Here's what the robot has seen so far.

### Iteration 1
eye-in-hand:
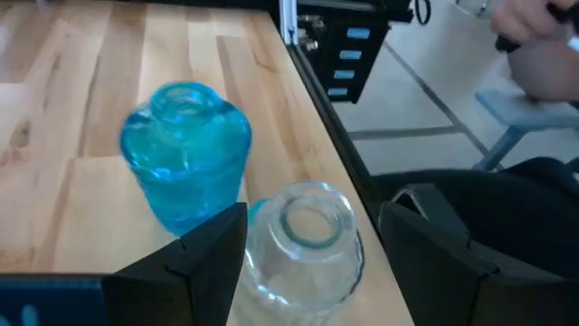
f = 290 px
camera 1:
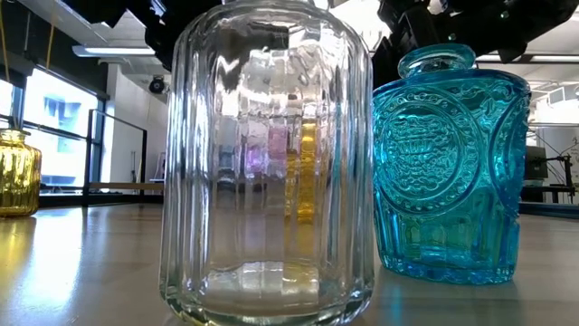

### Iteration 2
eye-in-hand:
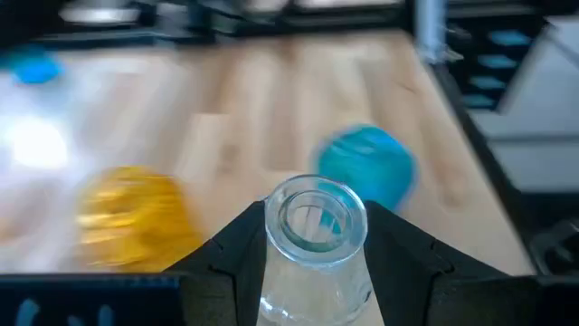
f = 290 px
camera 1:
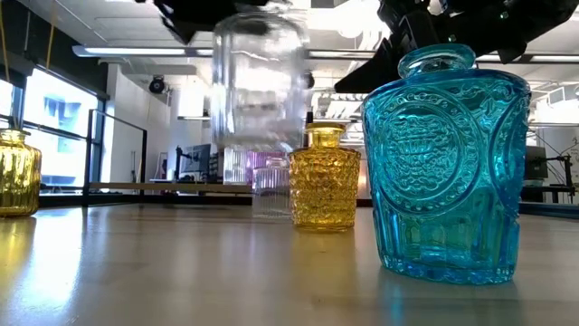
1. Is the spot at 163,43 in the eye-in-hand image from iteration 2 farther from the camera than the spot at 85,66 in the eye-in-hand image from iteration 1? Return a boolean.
true
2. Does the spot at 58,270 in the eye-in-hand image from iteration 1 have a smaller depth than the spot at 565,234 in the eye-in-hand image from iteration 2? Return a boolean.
true
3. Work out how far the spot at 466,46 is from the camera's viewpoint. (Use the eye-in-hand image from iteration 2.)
49.7 cm
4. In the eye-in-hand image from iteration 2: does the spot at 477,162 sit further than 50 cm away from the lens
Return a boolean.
false
